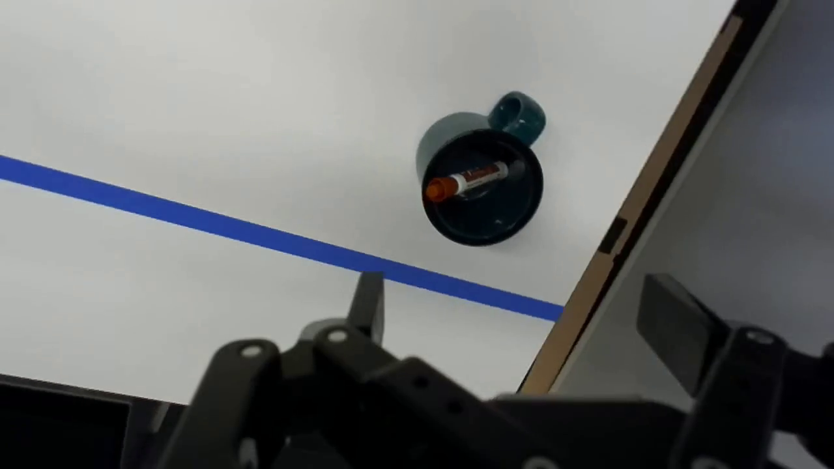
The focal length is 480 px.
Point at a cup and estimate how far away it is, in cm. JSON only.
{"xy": [470, 141], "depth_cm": 37.6}
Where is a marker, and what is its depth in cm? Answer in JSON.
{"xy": [444, 187], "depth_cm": 37.1}
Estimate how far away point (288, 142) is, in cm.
44.8
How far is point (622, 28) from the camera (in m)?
0.43
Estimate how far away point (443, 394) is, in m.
0.09
